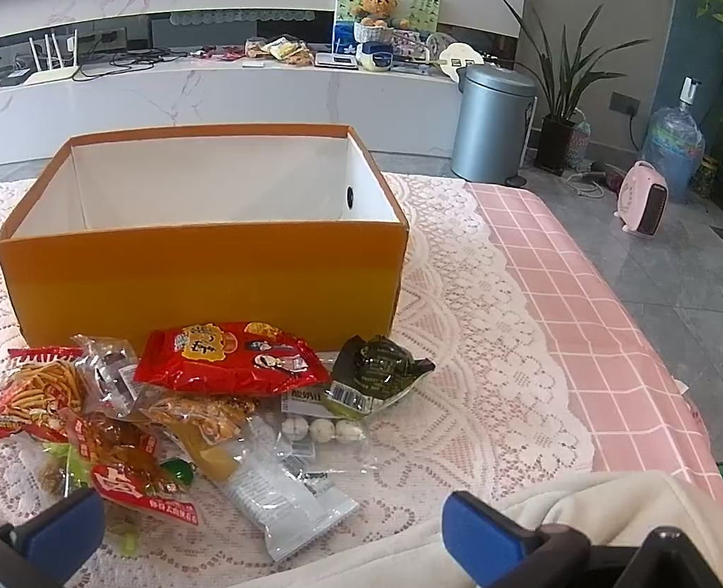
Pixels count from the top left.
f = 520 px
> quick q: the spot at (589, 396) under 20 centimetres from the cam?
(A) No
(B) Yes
(A)
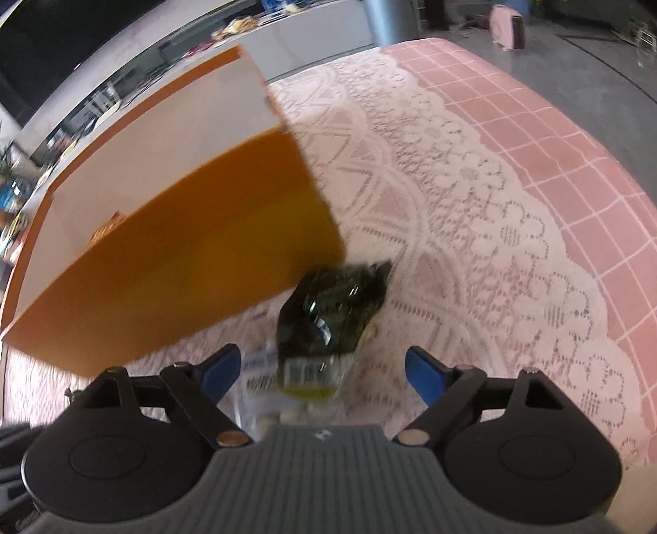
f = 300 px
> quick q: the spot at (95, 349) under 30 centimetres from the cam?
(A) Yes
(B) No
(A)
